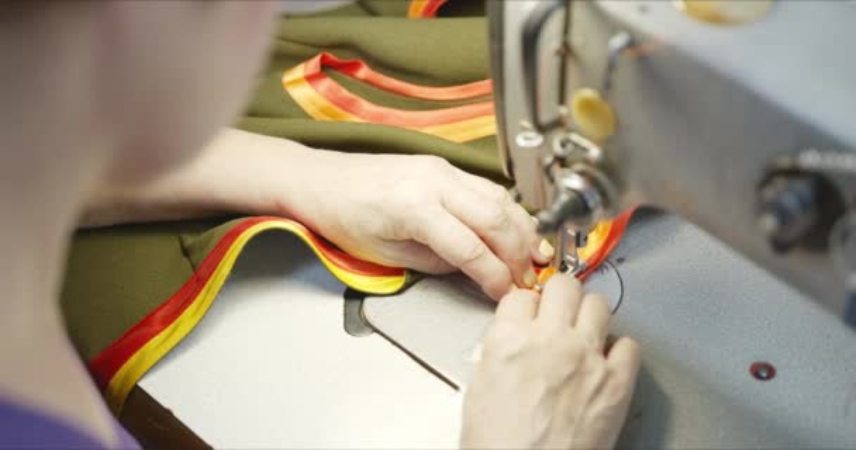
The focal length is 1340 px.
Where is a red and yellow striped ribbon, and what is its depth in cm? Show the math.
Position in the image: (202, 298)
Edge pixels: (89, 363), (404, 270)
Apparent size = √((404 - 89)² + (363 - 270)²) = 328 px
Physical size ≈ 20.0 cm
Depth = focal length · physical size / apparent size = 1340 · 20.0 / 328 = 81.7 cm
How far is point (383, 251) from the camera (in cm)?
81.9
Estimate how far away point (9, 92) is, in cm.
57.3
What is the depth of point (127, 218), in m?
0.875
